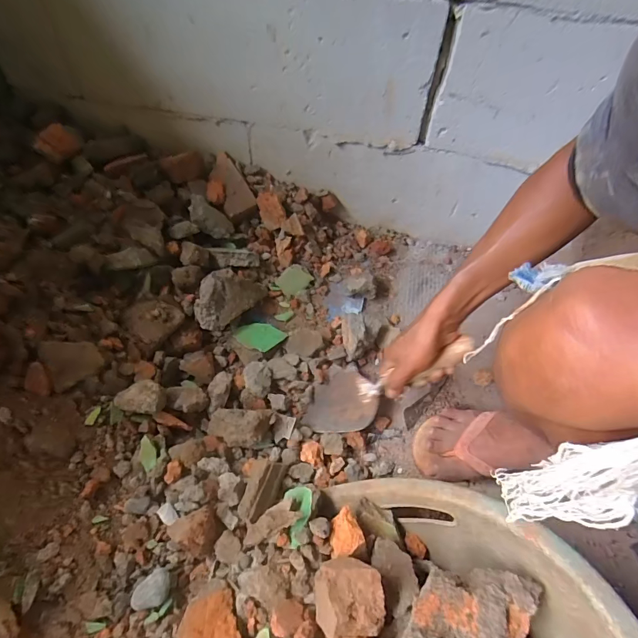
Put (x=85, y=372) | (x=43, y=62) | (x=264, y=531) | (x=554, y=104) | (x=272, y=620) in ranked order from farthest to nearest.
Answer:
(x=43, y=62) → (x=554, y=104) → (x=85, y=372) → (x=264, y=531) → (x=272, y=620)

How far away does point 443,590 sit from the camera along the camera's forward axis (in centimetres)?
36.8

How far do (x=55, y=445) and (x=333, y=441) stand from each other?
336 mm

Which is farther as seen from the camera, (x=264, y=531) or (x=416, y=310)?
(x=416, y=310)

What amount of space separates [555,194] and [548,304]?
250 millimetres

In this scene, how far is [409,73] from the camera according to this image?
582 millimetres

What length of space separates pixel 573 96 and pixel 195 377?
2.267 ft

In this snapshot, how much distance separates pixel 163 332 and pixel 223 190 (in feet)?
0.995

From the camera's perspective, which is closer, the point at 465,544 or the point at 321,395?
the point at 465,544

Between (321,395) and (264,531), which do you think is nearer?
(264,531)

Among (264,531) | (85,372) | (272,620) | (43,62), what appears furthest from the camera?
(43,62)

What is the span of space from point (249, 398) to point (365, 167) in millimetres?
449

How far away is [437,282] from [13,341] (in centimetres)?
67.1

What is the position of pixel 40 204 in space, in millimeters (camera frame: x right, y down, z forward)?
(-425, -174, 597)

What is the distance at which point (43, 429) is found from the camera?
0.448 meters

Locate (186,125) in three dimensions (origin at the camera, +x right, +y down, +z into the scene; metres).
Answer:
(-0.237, -0.346, 0.700)

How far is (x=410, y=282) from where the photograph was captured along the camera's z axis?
756 millimetres

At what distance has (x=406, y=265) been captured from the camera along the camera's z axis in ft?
2.562

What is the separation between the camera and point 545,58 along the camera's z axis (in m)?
0.538

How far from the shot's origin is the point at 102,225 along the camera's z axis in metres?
0.619

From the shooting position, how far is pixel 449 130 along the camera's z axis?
2.077ft

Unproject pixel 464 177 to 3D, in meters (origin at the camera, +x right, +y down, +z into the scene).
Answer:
(0.258, -0.251, 0.692)

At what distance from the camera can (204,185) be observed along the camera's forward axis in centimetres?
72.8
